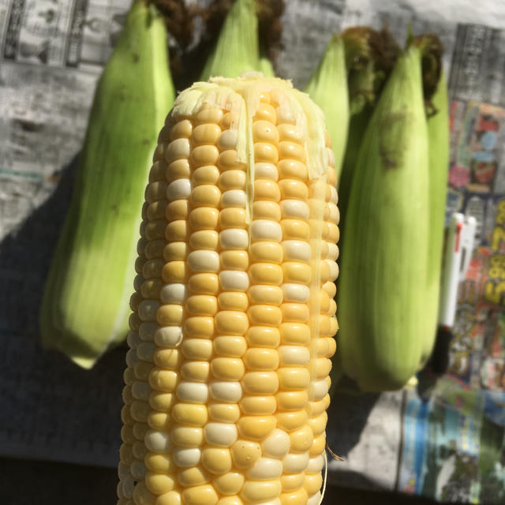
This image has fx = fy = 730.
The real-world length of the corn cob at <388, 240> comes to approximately 8.7 inches.
